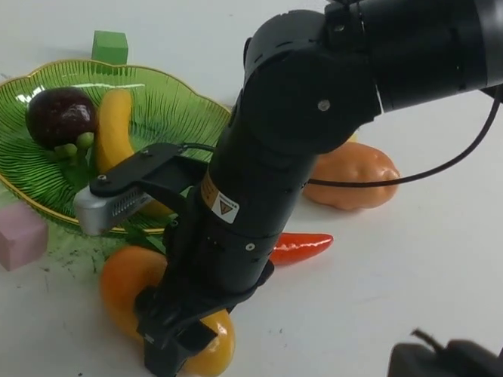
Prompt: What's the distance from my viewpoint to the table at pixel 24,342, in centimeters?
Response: 48 cm

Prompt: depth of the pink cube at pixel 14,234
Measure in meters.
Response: 0.50 m

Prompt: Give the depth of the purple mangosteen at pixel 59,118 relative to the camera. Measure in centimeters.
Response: 58 cm

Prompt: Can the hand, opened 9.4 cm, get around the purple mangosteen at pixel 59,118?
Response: yes

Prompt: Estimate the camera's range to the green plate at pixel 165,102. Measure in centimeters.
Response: 68 cm

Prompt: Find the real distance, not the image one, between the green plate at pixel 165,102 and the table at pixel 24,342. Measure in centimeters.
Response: 30 cm

